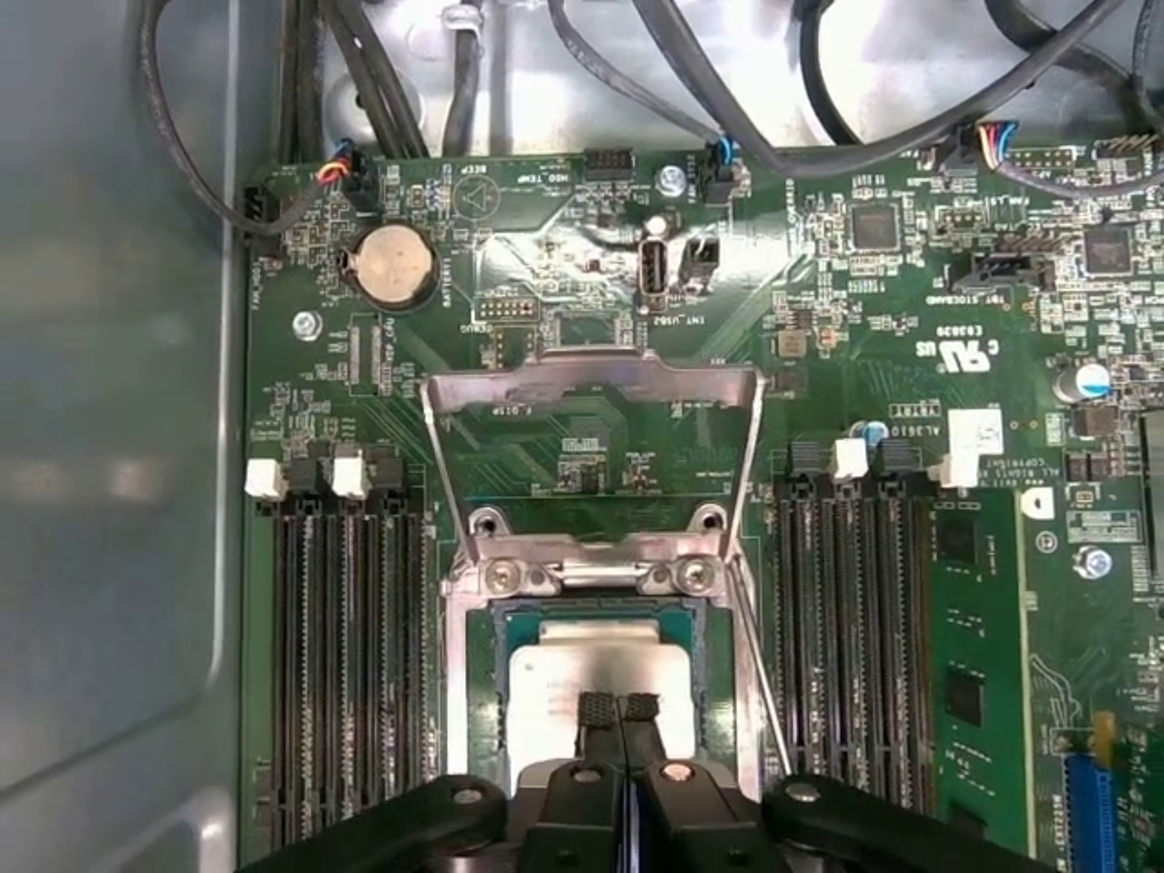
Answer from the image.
<question>In a left-to-right scan of the image, is the green motherboard at (932, 486) met before or after the midpoint?
A: after B: before</question>
<answer>A: after</answer>
<question>Would a person facing the camera need to reach to their left to get the green motherboard at (932, 486)?
A: yes B: no</question>
<answer>A: yes</answer>
